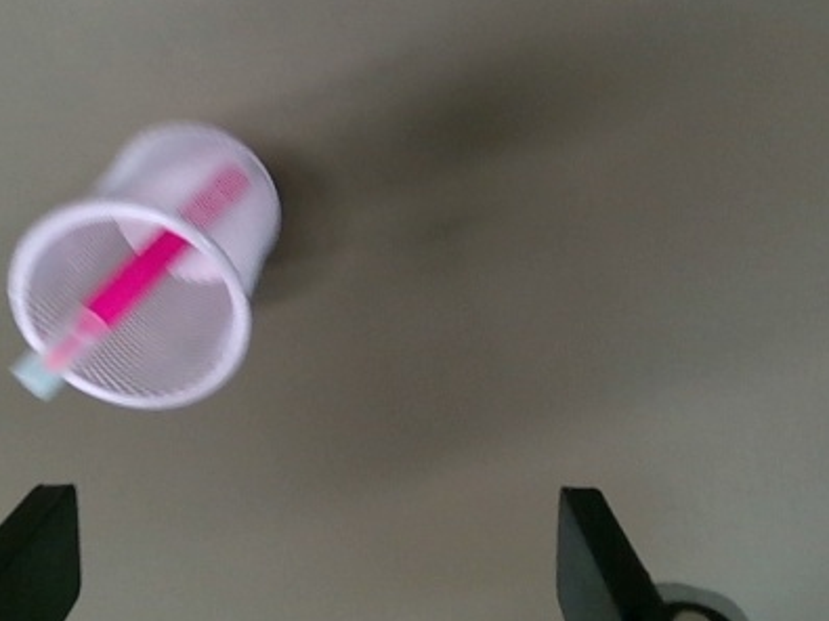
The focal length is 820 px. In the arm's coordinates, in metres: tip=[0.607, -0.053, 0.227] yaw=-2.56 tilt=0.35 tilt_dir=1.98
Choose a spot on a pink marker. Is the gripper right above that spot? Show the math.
Pink marker: pixel (141, 273)
Where the gripper would land: (379, 121)
Error right in the picture ≈ -0.098 m
Error up in the picture ≈ -0.046 m
Picture right, in the arm's axes = (cos(yaw), sin(yaw)) = (cos(-2.56), sin(-2.56)) = (-0.836, -0.549)
Picture up, in the arm's axes = (-sin(yaw), cos(yaw)) = (0.549, -0.836)
Move = error right * picture right + error up * picture up = -0.098 * (-0.836, -0.549) + (-0.046) * (0.549, -0.836) = (0.057, 0.092) m
New position = tip + move = (0.607, -0.053) + (0.057, 0.092) = (0.664, 0.039) m
Distance to move = sqrt(0.057^2 + 0.092^2) = 0.108 m
Lined up (within 0.02 m)? 0.108 >= 0.02, so no
